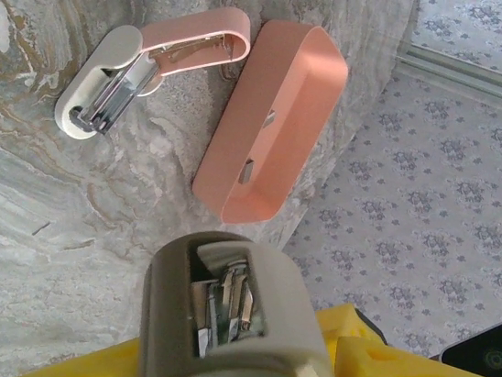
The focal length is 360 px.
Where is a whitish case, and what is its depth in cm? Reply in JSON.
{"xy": [292, 312], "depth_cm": 7.4}
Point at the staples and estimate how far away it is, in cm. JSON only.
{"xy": [229, 295], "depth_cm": 7.4}
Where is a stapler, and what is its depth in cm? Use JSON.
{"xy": [146, 69], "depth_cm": 19.7}
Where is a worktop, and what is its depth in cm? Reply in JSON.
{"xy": [31, 211], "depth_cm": 21.1}
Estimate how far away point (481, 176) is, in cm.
65.0
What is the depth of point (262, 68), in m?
0.287
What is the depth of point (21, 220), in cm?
20.8
